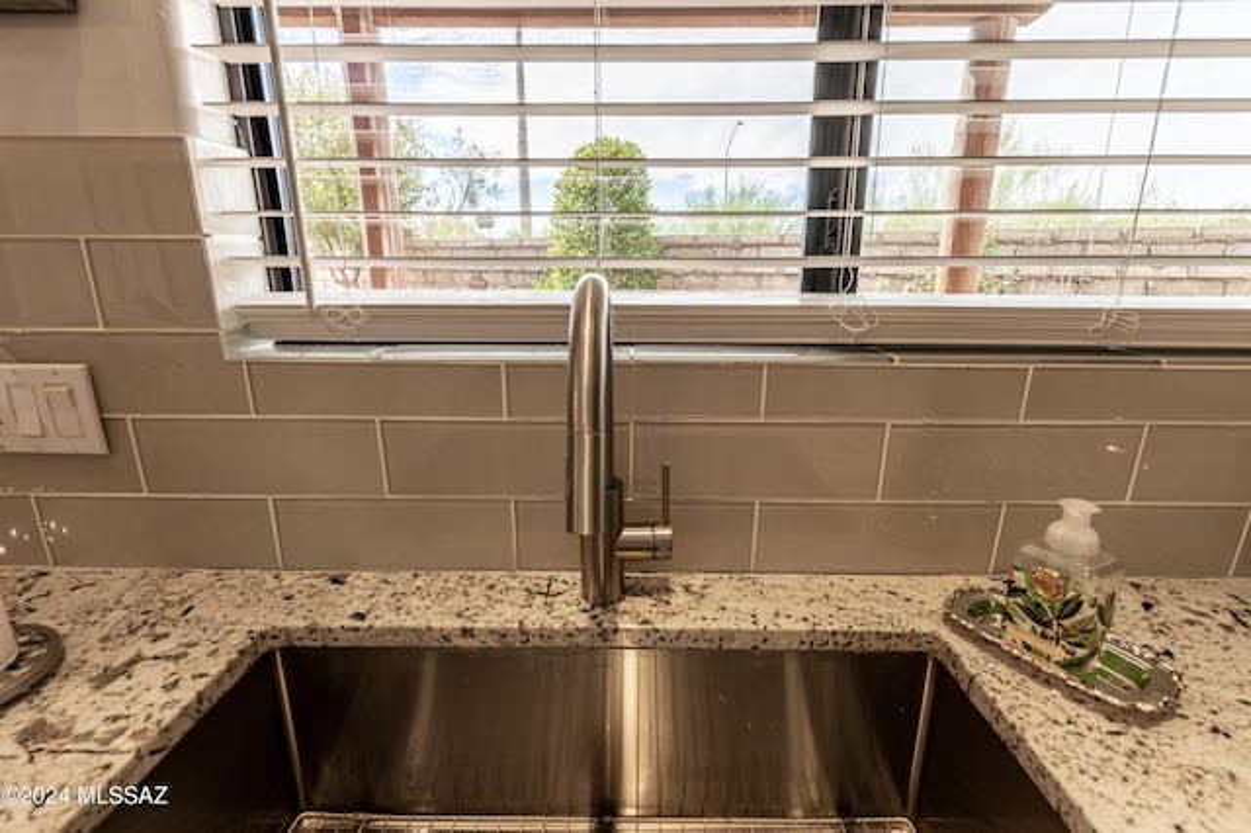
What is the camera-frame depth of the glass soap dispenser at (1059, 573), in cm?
62.1
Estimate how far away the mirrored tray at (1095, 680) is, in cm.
62.9
